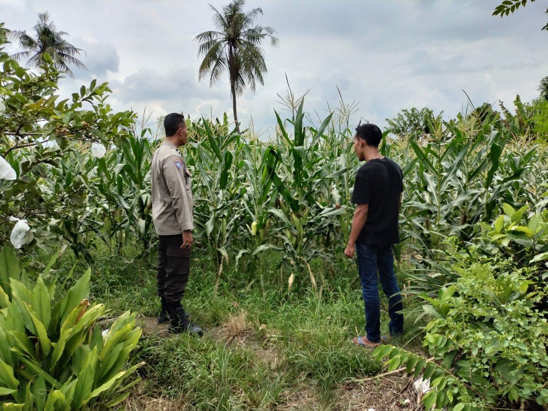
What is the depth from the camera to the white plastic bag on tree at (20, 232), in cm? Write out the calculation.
Edges: (17, 218), (18, 249)
Physical size across the line of sight ≈ 21.5 cm
Size in pixels = sqrt((18 - 17)^2 + (249 - 218)^2) = 31 px
Focal length ≈ 380 px
Depth = focal length * physical size / size in pixels = 380 * 21.5 / 31 = 263.5 cm
